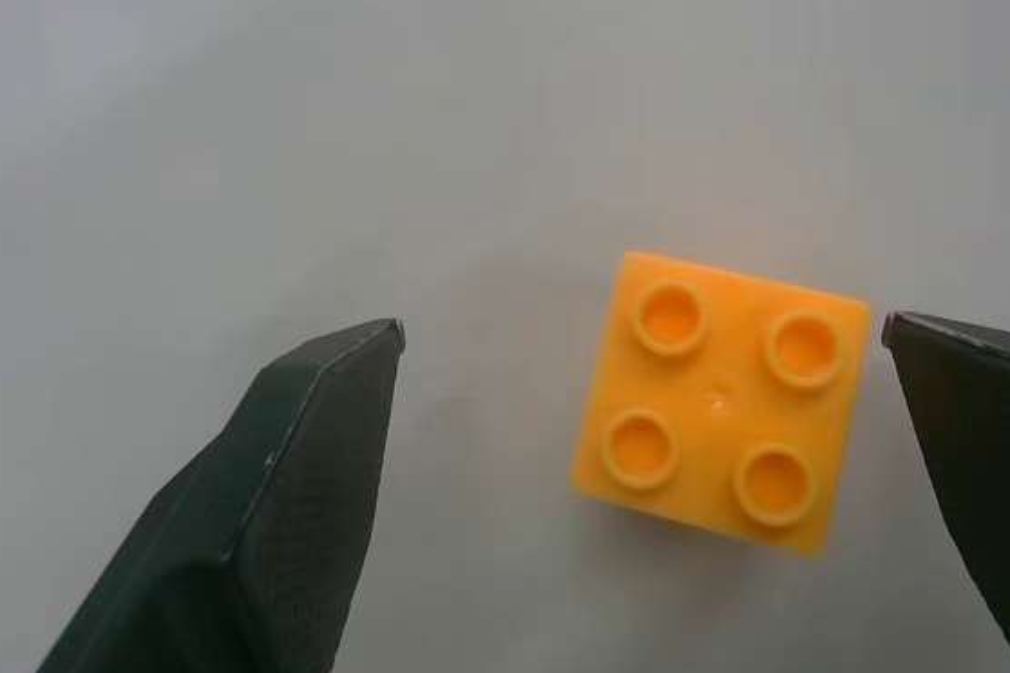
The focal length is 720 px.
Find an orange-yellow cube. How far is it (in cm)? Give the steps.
Pixel: (730, 371)
Opposite edges: (595, 374), (846, 429)
Size in pixels = √((846 − 595)² + (429 − 374)²) = 257 px
True size ≈ 3.4 cm
Depth = focal length × true size ÷ size in pixels = 720 × 3.4 ÷ 257 = 9.5 cm
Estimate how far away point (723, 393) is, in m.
0.096
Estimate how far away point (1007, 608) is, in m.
0.074
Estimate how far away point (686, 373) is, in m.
0.097
